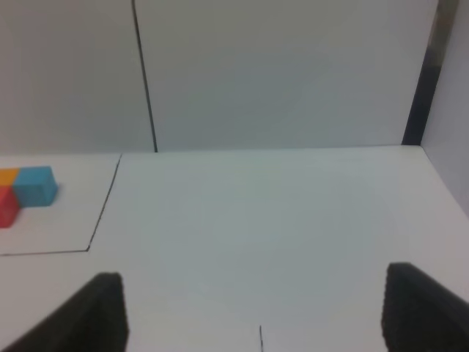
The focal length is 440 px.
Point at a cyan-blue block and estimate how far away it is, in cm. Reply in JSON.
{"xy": [34, 186], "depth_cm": 58.5}
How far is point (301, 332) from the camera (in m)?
0.429
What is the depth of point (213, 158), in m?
0.706
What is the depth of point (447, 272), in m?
0.487
